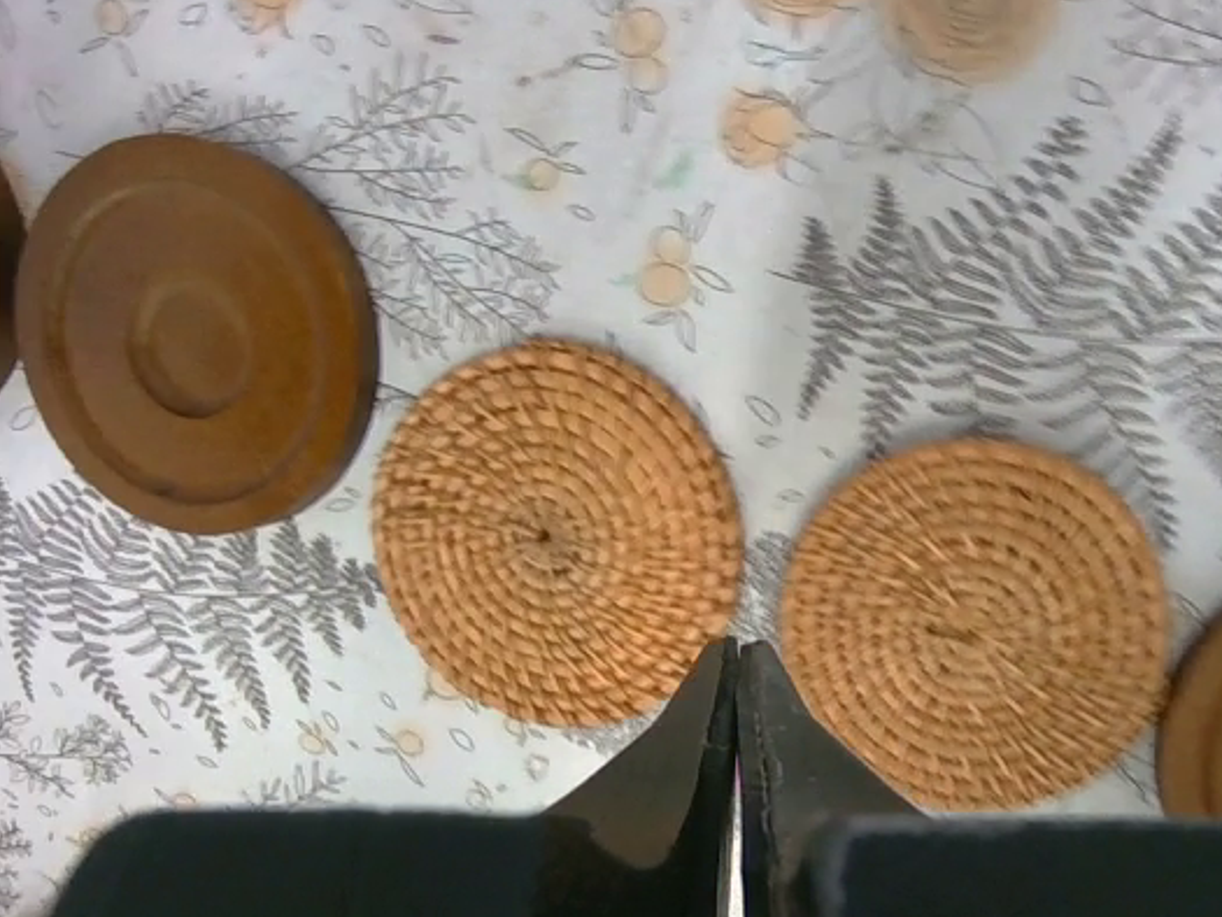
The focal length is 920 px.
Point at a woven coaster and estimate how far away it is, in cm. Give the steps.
Position in the image: (976, 620)
Edges: (844, 484), (1116, 755)
Span in pixels = √((1116 - 844)² + (755 - 484)²) = 384 px
Physical span ≈ 9.8 cm
Distance from the camera = focal length × physical span / span in pixels = 920 × 9.8 / 384 = 23.5 cm
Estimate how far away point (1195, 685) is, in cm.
21.9
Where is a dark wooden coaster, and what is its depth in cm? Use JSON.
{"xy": [8, 236], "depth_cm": 26.0}
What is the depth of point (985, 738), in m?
0.236
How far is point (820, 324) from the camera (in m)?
0.229
